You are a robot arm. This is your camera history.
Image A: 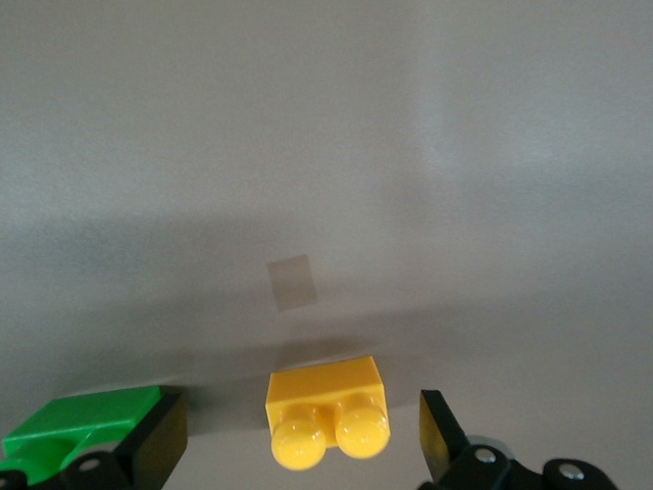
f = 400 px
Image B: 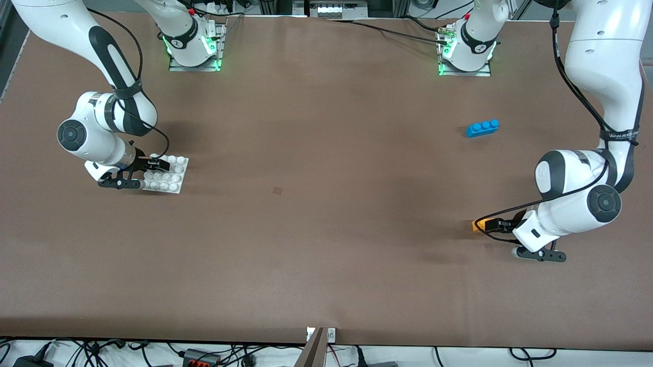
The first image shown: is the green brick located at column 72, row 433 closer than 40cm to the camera Yes.
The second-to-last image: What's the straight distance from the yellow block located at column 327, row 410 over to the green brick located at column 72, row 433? 13.1cm.
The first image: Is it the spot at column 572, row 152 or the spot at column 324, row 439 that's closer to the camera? The spot at column 324, row 439.
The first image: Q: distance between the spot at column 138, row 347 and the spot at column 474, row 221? 21.7cm.
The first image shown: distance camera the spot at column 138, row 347 23.6cm.
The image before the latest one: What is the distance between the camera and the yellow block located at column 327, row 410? 21.1cm.
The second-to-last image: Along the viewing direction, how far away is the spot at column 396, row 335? 24.6cm.
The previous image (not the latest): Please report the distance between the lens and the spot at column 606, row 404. 26.2cm.
